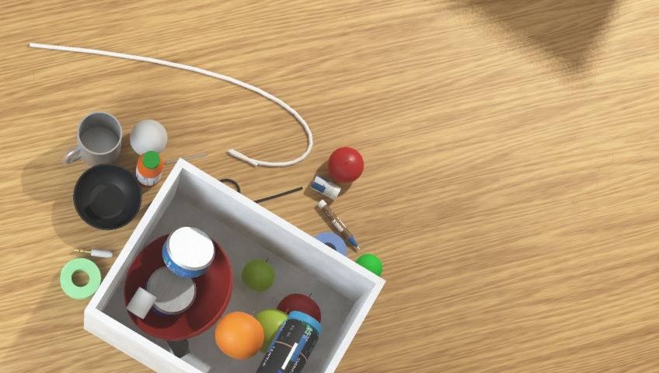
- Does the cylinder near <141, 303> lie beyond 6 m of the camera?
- no
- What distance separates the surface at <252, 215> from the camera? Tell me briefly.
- The camera is 2.88 m from the surface at <252, 215>.
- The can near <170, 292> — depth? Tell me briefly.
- 2.90 m or so.
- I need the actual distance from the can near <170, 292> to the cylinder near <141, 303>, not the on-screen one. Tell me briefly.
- Roughly 0.07 m.
